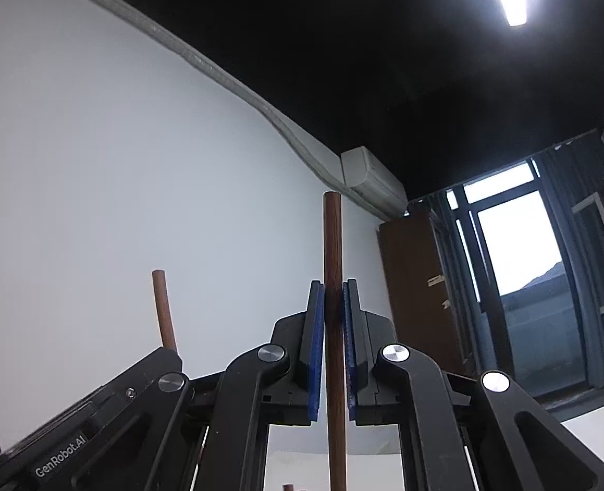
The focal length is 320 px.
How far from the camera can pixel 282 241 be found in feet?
4.730

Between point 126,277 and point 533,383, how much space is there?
3.219 m

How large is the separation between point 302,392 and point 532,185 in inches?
132.06

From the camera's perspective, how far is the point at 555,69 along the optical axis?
147.6 centimetres

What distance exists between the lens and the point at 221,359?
38.98 inches

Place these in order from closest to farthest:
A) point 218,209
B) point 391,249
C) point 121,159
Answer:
point 121,159, point 218,209, point 391,249

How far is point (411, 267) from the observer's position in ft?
7.111

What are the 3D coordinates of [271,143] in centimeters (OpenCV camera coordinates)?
(-16.3, -52.3, 159.0)

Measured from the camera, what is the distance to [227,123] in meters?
1.338

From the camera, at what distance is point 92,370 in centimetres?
63.6

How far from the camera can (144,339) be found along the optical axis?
2.599ft

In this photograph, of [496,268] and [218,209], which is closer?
[218,209]

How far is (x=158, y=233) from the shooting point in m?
0.934

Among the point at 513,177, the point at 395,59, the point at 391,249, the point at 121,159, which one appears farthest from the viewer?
the point at 513,177

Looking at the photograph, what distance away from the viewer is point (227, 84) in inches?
53.88

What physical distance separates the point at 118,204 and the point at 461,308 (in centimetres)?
240.4

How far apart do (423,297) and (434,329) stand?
241 mm

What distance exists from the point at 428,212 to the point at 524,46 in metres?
1.386

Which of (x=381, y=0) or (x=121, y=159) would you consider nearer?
(x=121, y=159)

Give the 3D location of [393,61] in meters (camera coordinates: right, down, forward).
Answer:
(0.516, -1.075, 1.600)

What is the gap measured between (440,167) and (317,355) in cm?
295.0

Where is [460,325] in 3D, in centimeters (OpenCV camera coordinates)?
(112.1, 59.9, 205.1)

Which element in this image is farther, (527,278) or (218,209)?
(527,278)
